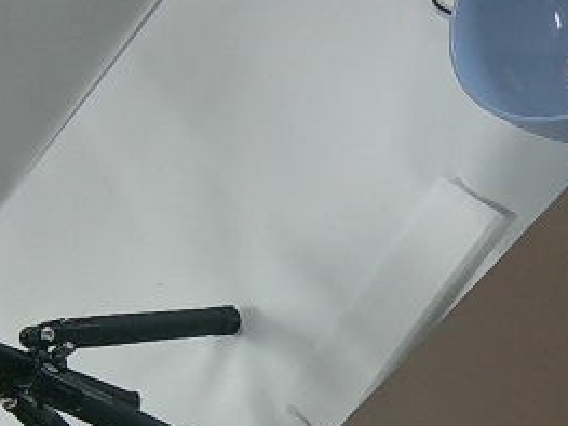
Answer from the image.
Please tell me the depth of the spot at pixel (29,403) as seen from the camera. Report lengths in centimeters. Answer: roughly 71.5 cm
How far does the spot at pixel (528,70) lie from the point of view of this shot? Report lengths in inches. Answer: roughly 27.1 in
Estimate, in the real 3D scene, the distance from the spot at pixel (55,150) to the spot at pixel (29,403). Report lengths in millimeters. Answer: roughly 518 mm
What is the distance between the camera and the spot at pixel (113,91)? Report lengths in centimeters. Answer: roughly 115.2 cm
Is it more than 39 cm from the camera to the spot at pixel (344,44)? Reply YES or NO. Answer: YES
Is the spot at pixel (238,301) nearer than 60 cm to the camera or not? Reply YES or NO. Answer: NO
